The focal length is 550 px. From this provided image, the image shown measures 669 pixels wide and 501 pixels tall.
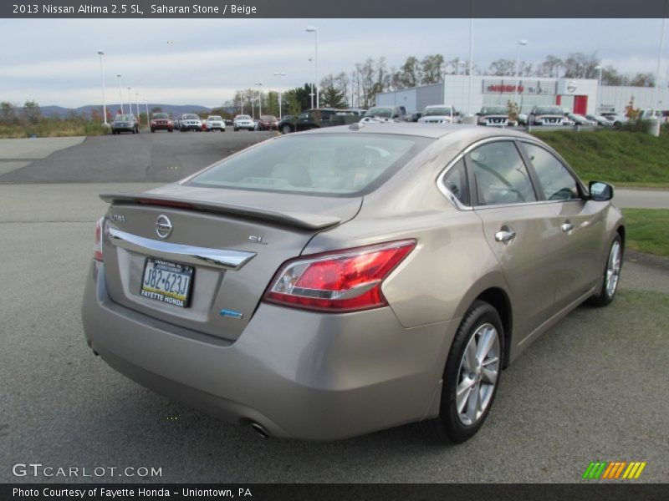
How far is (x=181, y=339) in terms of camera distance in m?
2.46

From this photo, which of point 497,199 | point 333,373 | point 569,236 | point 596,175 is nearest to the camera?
point 333,373

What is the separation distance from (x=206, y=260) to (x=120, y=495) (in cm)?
115

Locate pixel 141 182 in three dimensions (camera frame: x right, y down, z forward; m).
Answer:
(-5.95, -2.10, 17.08)

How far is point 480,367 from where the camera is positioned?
2955 mm

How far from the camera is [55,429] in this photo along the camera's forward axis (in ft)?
9.83

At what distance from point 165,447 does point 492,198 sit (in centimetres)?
229

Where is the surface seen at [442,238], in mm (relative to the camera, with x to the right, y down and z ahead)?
(518, -58, 2648)

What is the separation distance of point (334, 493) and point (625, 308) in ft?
12.5

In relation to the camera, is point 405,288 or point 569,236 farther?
point 569,236

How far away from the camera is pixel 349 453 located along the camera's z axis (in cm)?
284

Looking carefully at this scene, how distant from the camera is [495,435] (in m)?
3.01

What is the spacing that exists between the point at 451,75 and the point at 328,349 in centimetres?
7420

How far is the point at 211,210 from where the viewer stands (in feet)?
8.24

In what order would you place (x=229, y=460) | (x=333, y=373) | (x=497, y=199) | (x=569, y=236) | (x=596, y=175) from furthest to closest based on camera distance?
(x=596, y=175), (x=569, y=236), (x=497, y=199), (x=229, y=460), (x=333, y=373)

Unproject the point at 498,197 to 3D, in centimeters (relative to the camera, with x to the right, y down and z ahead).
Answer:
(100, -32, 336)

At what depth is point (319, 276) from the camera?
7.37ft

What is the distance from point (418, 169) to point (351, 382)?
123cm

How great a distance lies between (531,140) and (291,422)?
2879mm

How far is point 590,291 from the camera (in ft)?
15.1

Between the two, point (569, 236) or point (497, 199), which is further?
point (569, 236)

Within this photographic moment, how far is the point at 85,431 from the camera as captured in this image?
9.81 feet
